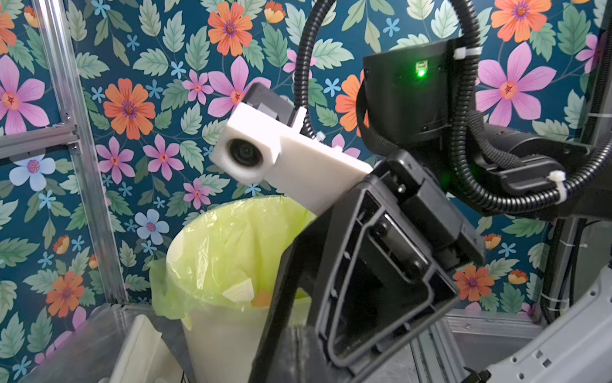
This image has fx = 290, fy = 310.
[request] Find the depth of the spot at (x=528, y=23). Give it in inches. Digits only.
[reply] 19.6
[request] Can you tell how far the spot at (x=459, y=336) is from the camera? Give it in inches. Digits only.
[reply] 25.5
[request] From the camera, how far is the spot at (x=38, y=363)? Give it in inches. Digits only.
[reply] 23.0
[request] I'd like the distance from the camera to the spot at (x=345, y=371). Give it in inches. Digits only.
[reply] 4.4
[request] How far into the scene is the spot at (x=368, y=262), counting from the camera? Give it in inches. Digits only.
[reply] 5.4
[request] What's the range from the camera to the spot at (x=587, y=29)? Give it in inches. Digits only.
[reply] 19.4
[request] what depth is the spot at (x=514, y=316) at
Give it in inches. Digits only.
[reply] 27.1
